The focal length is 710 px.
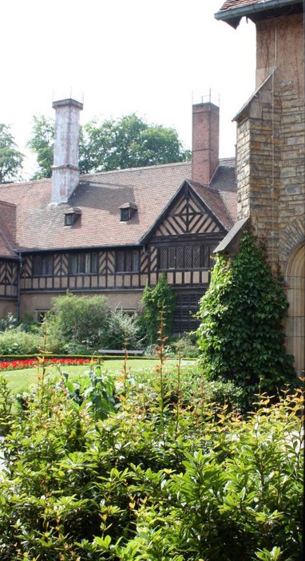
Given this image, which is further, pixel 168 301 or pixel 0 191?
pixel 0 191

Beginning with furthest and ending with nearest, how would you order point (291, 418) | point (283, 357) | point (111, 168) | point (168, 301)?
point (111, 168), point (168, 301), point (283, 357), point (291, 418)

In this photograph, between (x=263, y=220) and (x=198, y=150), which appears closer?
(x=263, y=220)

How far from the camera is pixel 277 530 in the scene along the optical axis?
235 cm

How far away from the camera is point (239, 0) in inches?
459

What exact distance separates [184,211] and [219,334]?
1830 cm

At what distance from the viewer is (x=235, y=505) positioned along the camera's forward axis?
92.4 inches

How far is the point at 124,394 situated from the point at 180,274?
84.4 ft

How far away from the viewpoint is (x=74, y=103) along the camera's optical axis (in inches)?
1382

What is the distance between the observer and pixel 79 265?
33008 mm

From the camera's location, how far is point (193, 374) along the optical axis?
10.3 meters

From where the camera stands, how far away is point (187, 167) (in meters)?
33.9

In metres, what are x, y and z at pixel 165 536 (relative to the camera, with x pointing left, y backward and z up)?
(-0.04, -2.42, -0.88)

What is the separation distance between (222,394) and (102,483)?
7.59 metres

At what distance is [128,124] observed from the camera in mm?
47929

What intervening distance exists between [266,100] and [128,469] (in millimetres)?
9211

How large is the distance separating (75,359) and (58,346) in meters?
4.19

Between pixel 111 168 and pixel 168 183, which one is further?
pixel 111 168

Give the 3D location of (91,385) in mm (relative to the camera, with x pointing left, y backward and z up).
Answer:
(476, -5574, -817)

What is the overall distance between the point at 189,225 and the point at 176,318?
3839mm

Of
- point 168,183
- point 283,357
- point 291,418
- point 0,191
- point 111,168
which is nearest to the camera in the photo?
point 291,418

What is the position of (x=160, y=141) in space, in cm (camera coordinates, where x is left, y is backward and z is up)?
(-51, -4753, 920)

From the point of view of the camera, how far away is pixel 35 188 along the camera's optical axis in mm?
38656
